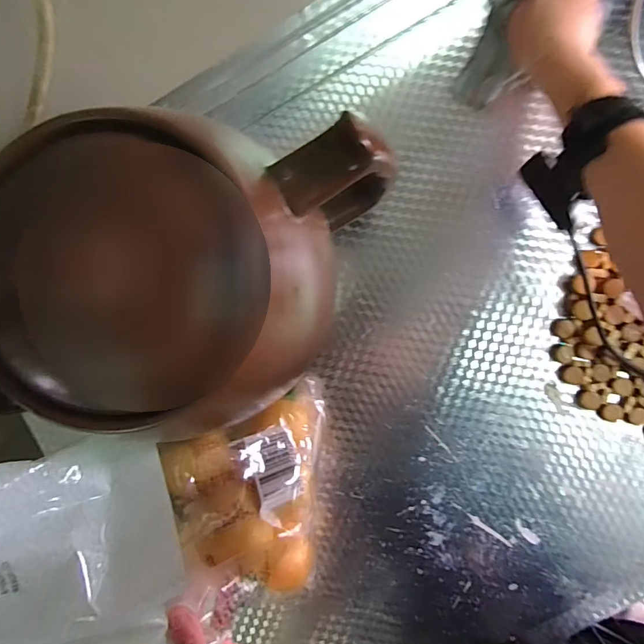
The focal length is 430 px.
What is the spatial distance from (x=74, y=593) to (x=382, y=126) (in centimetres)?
43.6

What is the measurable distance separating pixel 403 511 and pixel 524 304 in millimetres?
234

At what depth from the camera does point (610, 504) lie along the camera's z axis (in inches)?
16.19

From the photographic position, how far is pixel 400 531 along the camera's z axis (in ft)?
1.411

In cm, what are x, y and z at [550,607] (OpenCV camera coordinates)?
(22.3, 27.6, 41.9)

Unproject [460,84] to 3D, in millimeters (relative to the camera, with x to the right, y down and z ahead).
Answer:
(132, -225, 396)

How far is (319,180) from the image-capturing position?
0.251m

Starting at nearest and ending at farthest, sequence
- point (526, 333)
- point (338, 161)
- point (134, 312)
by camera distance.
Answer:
point (338, 161), point (134, 312), point (526, 333)

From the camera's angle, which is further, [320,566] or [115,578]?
[320,566]

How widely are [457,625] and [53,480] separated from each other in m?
0.391

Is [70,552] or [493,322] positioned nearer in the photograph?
[70,552]

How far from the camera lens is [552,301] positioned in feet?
1.322

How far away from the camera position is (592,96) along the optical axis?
11.79 inches

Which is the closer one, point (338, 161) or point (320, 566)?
point (338, 161)

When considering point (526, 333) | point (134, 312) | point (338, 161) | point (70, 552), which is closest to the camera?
point (338, 161)

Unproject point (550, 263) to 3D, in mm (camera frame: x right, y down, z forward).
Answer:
(219, -57, 403)

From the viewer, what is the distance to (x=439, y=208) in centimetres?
40.6

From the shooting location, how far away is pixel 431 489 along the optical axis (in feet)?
1.391

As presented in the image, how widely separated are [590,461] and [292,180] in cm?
38.4

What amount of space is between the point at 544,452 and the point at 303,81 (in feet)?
1.404

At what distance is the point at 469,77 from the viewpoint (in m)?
0.393

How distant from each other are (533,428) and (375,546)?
0.193 metres

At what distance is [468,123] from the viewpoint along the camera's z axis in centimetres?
39.5
